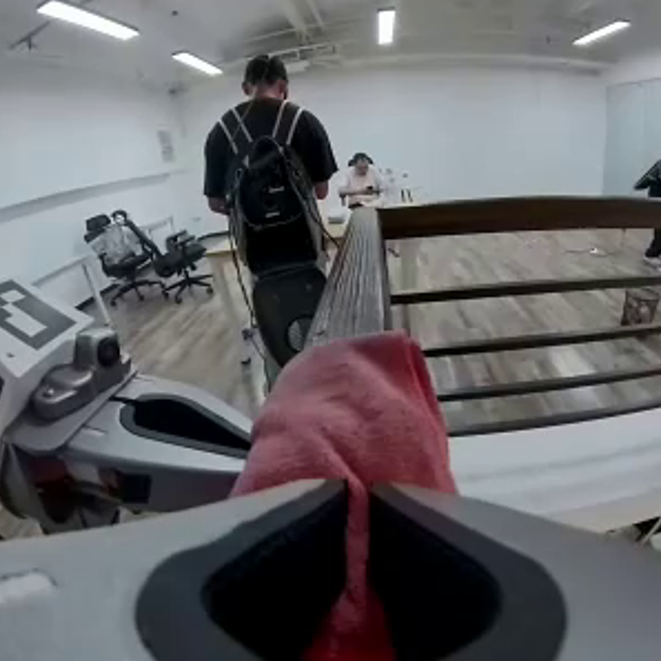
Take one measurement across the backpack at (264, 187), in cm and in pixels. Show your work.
True span ≈ 27.8 cm
Edge pixels: (228, 193), (307, 180)
Apparent span = √((307 − 228)² + (193 − 180)²) = 80 px
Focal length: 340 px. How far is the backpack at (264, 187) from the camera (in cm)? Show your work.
Depth = focal length × true span ÷ apparent span = 340 × 27.8 ÷ 80 = 118.2 cm
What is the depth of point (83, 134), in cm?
315.3
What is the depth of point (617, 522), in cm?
93.6
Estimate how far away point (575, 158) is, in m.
4.937
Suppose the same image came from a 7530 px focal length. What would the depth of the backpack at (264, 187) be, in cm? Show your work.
Depth = focal length × true span ÷ apparent span = 7530 × 27.8 ÷ 80 = 2616.7 cm
